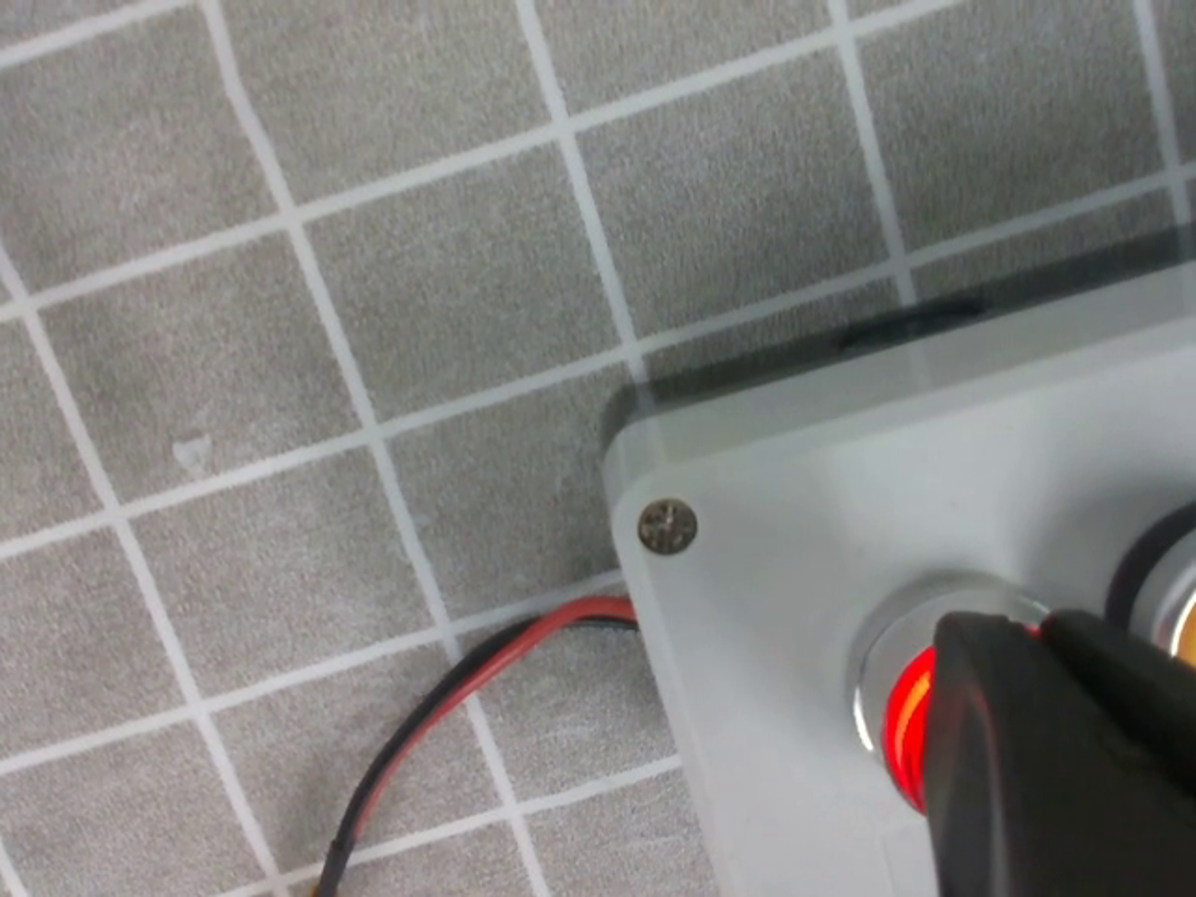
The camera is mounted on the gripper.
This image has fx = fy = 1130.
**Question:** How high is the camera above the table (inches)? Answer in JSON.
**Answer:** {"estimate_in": 8}

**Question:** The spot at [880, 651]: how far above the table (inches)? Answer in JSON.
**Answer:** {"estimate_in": 3}

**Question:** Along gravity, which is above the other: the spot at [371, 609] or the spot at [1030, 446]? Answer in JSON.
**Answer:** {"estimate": "spot at [1030, 446]"}

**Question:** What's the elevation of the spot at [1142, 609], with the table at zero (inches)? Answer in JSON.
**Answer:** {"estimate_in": 3}

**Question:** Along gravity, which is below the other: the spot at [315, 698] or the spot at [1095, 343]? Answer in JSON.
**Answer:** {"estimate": "spot at [315, 698]"}

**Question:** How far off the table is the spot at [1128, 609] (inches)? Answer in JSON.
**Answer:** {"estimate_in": 3}

